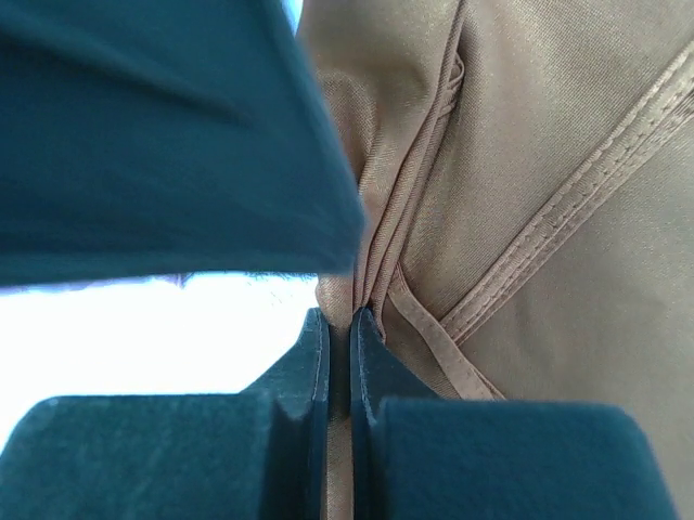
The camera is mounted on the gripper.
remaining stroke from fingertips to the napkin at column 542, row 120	0.03 m
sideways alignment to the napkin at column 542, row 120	0.06 m right
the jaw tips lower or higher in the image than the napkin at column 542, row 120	lower
